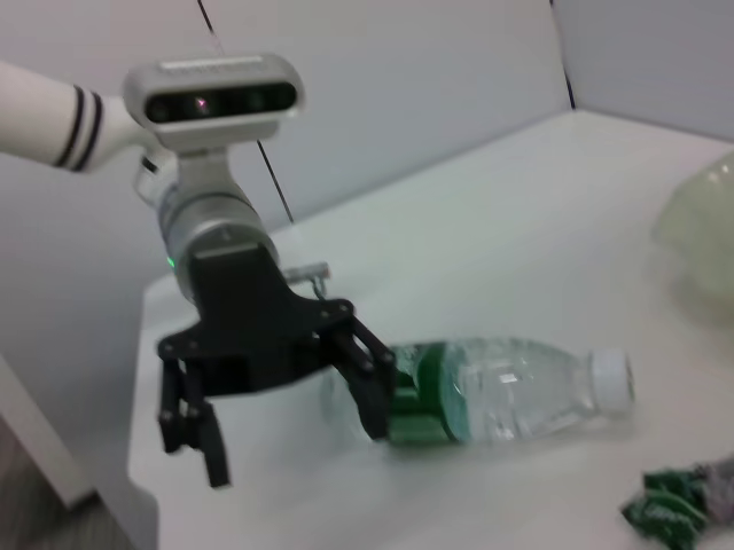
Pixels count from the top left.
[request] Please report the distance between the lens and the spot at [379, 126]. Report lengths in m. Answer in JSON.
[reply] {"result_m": 0.870}
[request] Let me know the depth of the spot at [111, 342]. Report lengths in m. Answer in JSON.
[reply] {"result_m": 0.889}
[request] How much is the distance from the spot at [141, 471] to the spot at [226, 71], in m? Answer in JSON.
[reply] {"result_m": 0.290}
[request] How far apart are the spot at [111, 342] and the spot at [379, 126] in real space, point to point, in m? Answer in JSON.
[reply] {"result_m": 0.435}
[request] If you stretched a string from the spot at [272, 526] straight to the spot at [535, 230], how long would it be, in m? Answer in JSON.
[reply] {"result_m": 0.360}
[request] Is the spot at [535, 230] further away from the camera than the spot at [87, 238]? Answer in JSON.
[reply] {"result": false}
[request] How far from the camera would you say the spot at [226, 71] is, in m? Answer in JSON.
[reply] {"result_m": 0.368}
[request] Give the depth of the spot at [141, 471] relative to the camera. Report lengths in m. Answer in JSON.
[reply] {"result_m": 0.495}
